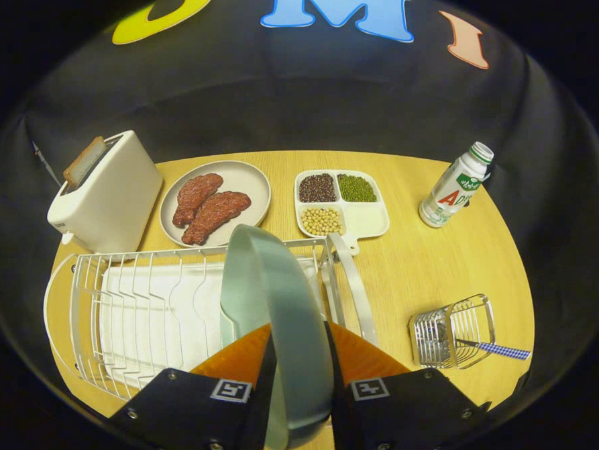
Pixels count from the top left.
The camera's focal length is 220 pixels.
- the depth at the wooden table @ (438, 272) in meters?
- It's about 0.306 m away.
- the depth at the divided tray @ (341, 203) in meters?
- It's about 0.360 m away.
- the depth at the spot at (338, 136) in meters?
- It's about 0.549 m away.
- the depth at the dish rack @ (135, 305) in meters?
- It's about 0.238 m away.
- the depth at the spot at (471, 273) in meters?
- It's about 0.304 m away.
- the depth at the spot at (166, 133) in meters?
- It's about 0.444 m away.
- I want to know how far the spot at (216, 266) is from the camera. In meters, please.
- Roughly 0.285 m.
